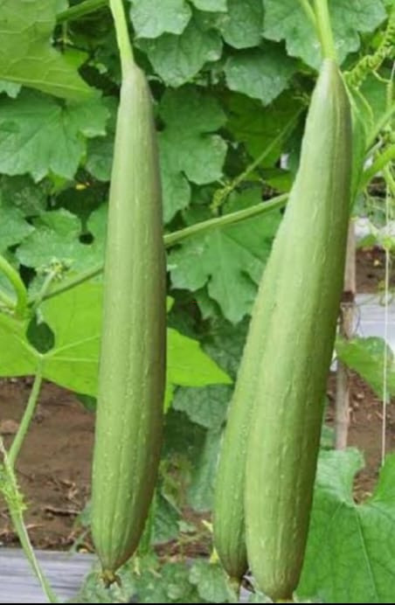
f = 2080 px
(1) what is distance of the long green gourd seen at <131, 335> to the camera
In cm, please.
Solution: Close to 144.8 centimeters.
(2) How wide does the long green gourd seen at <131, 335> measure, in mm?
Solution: That'd be about 40 millimeters.
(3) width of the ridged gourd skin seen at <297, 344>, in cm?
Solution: Around 4.8 centimeters across.
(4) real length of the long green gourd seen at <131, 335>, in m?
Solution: That's around 0.363 meters.
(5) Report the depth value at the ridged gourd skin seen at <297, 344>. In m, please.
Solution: Somewhere near 1.406 meters.
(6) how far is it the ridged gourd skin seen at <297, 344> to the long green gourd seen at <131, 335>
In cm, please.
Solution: Estimated: 12.2 centimeters.
